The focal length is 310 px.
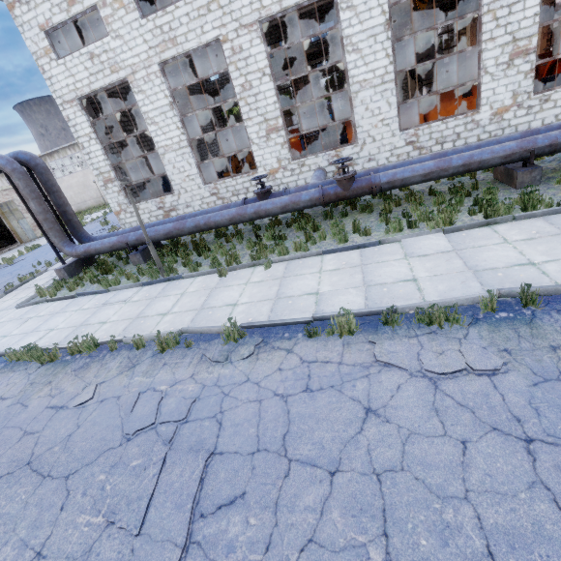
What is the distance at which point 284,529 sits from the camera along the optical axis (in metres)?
3.08

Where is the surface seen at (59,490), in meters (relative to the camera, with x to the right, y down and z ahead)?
(-3.01, 2.86, 4.14)

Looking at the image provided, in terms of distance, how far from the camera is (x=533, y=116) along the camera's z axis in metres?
11.6

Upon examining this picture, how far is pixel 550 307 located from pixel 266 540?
16.4 feet

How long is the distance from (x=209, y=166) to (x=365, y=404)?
27846 mm

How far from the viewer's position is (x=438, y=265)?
6563 millimetres

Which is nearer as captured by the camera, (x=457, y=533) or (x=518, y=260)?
(x=457, y=533)

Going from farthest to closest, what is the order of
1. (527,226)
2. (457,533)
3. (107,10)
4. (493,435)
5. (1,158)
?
1. (107,10)
2. (1,158)
3. (527,226)
4. (493,435)
5. (457,533)

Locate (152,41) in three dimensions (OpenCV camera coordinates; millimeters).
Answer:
(-5203, -9690, 12416)

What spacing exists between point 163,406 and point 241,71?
12.9 m

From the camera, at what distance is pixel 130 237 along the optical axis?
1200cm

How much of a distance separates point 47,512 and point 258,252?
24.0ft

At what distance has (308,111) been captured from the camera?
92.3 feet

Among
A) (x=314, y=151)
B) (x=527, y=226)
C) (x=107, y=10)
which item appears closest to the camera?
(x=527, y=226)

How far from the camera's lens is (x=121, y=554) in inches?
128

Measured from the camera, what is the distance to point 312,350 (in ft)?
17.3

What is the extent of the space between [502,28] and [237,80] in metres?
9.45

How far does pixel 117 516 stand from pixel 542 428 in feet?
15.8

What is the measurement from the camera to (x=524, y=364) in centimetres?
401

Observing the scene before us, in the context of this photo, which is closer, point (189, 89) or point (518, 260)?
point (518, 260)

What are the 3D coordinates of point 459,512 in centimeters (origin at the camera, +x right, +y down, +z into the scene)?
(163, 211, 286)

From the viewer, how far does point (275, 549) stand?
295 cm

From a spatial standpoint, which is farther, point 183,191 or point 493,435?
point 183,191
